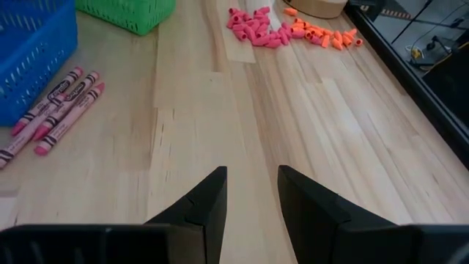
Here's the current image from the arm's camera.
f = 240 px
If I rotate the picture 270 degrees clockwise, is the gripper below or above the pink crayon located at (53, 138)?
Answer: above
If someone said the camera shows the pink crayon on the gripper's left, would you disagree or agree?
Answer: agree
